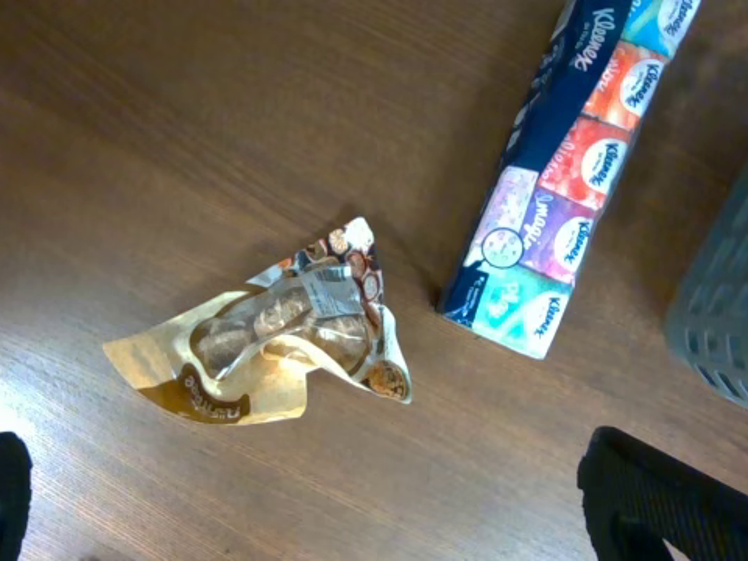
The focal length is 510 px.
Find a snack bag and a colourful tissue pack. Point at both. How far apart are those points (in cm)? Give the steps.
Snack bag: pixel (222, 363), depth ~ 35.8 cm
Colourful tissue pack: pixel (616, 36), depth ~ 32.5 cm
Difference across the image ~ 34.0 cm
Depth difference = 35.8 - 32.5 = 3.3 cm
Distance = sqrt(difference across the image**2 + depth difference**2) = sqrt(34.0**2 + 3.3**2) = 34.2 cm
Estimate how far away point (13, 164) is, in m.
0.411
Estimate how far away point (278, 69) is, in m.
0.399
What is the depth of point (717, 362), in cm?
30.7
